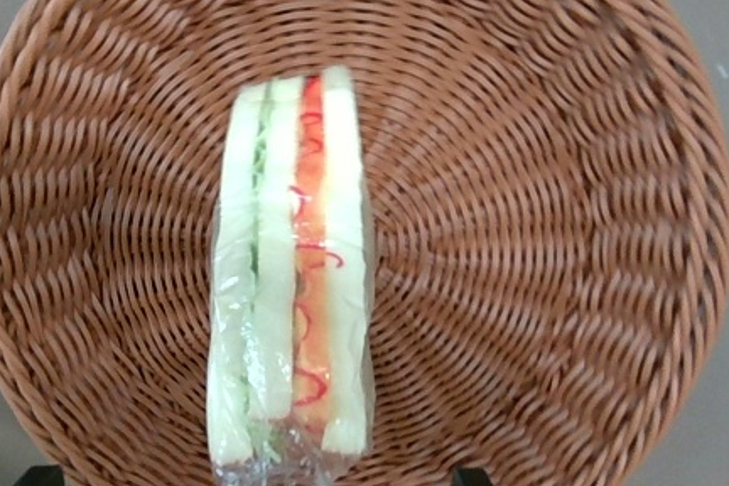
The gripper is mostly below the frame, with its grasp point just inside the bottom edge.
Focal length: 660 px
Ignoring sideways offset, the basket at x=561, y=191 is ahead of the fingertips along the approach axis by 5.0 inches.
The up/down move of the end effector in its own frame that lines it up with the basket at x=561, y=191 is 2.6 inches up.
The basket at x=561, y=191 lies to the gripper's right.
